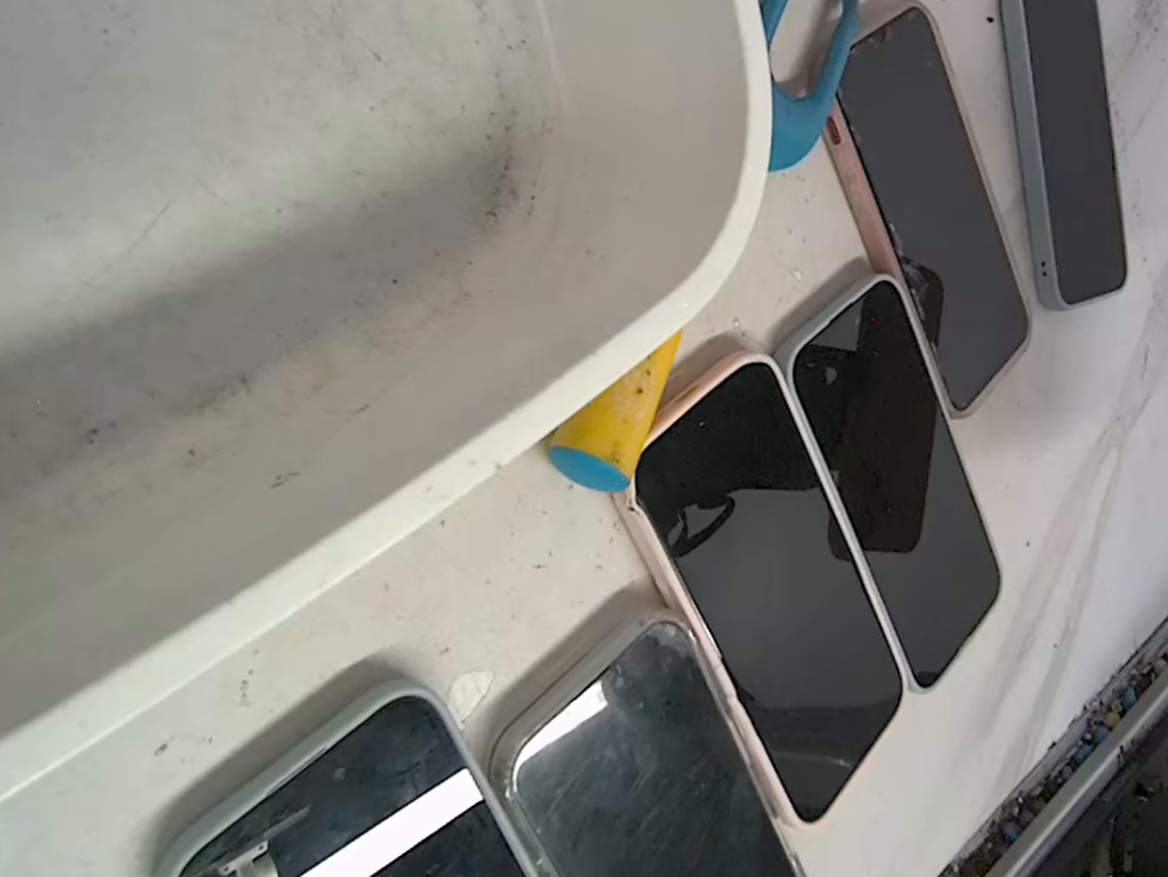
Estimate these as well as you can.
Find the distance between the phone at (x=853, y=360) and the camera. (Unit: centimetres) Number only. 36.2
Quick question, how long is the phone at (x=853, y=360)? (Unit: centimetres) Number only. 14.8
